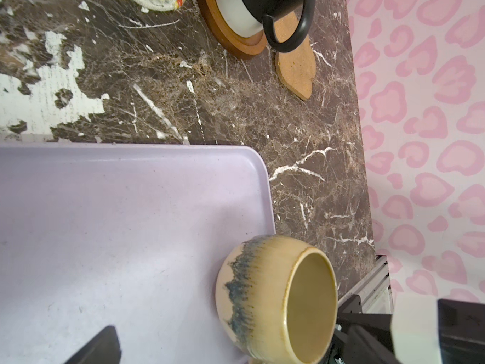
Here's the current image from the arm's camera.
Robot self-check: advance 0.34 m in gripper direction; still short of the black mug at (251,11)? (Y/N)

N

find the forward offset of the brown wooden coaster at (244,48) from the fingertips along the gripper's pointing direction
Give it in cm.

Roughly 26.4 cm.

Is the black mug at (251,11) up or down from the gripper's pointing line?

For pointing at the black mug at (251,11), the required vertical shift in gripper coordinates is up.

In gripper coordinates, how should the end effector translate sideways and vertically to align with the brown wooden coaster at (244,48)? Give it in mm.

Move the gripper 21 mm to the right and 115 mm up.

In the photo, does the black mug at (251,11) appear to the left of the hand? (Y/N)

N

